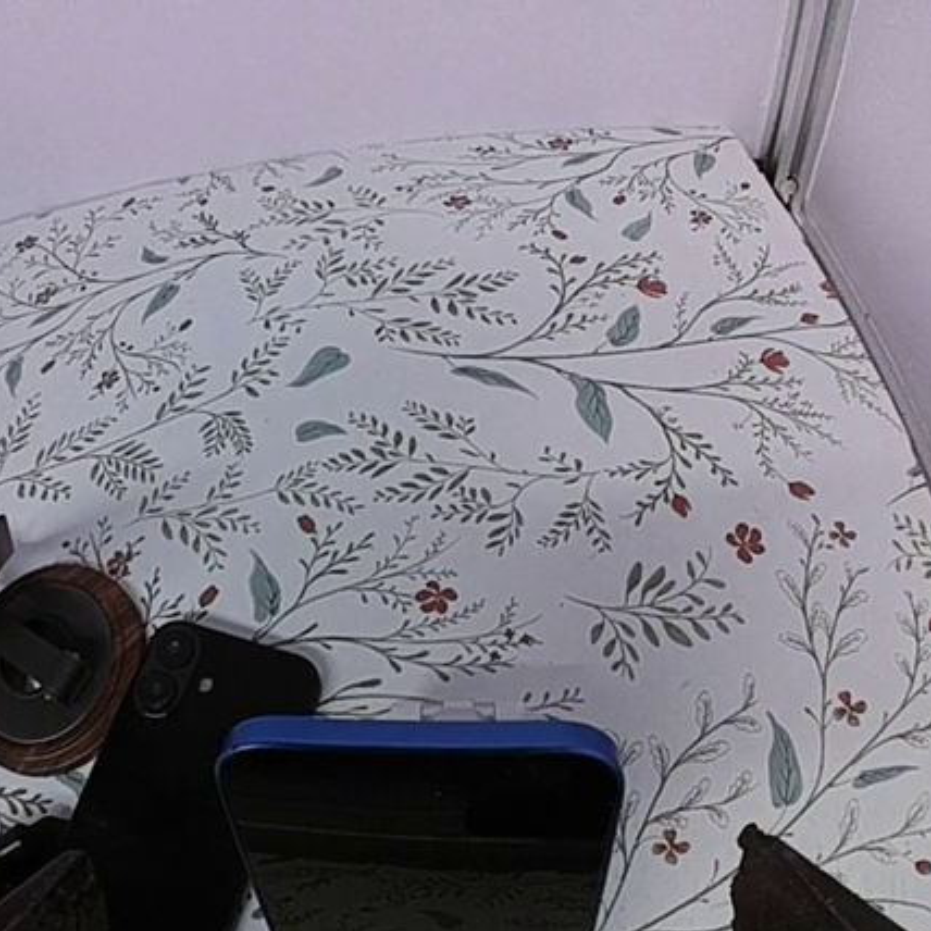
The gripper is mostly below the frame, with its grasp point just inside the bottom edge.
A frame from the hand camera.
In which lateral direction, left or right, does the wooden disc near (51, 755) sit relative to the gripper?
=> Left
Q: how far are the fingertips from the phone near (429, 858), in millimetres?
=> Approximately 35 millimetres
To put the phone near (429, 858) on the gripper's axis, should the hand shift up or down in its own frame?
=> Down
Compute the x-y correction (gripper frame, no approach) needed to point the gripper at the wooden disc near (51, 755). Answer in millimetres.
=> 140 millimetres left, 105 millimetres down
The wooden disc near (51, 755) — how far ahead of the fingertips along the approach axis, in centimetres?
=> Approximately 13.0 centimetres
